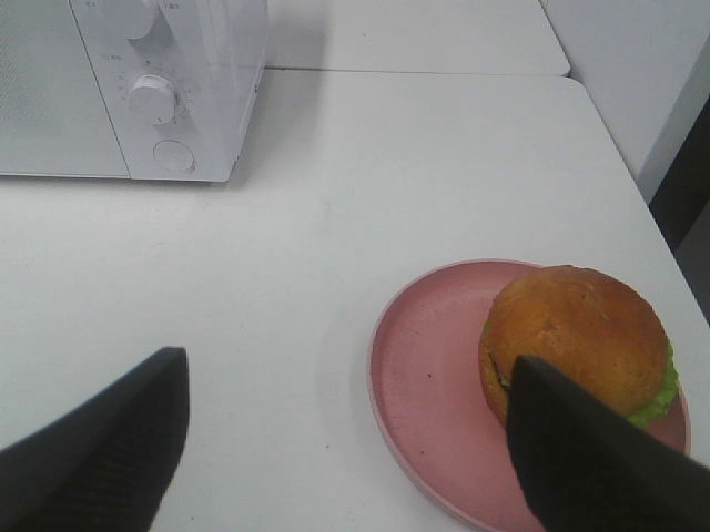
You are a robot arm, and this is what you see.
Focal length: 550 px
Could you tell me how far apart the point at (x=73, y=186) and the microwave near (x=168, y=90) really are? Give it in inches.
Answer:
6.5 inches
Find the distance between the pink plate near (x=427, y=378) and the camera. Give it in inches.
Answer:
15.3 inches
What depth does the camera see the point at (x=547, y=48) at? Give it in inches.
Answer:
28.9 inches
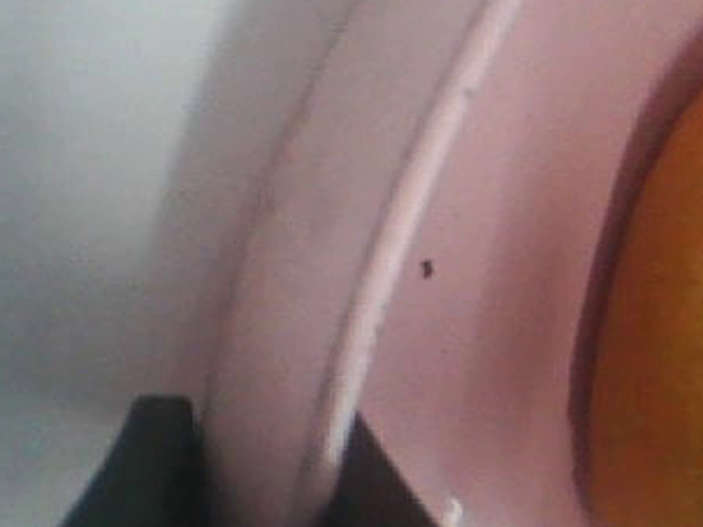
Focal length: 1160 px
Could you tell me how far apart the point at (x=261, y=442) and the pink plate near (x=469, y=251) really are? Give it in inches.
Answer:
2.1 inches
Find the distance between the point at (x=597, y=279) and the camera. Give it in inches.
Answer:
6.4 inches
What depth does the camera see the pink plate near (x=469, y=251) at? Give it in inches.
Answer:
5.6 inches
